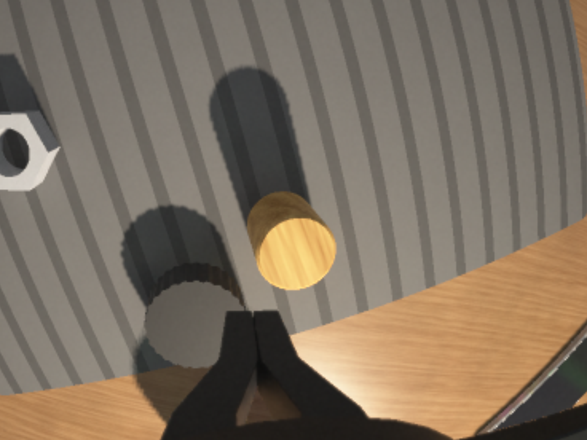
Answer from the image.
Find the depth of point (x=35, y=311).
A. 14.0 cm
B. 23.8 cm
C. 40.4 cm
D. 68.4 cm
B
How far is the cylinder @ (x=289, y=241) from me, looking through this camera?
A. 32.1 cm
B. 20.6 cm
B
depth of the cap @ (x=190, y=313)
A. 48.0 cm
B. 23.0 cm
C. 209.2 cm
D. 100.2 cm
B
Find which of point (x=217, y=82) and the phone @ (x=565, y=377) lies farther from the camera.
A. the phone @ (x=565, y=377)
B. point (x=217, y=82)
A
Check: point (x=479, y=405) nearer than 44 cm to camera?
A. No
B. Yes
B
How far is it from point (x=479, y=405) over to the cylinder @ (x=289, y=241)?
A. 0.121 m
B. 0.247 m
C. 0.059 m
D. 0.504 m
B
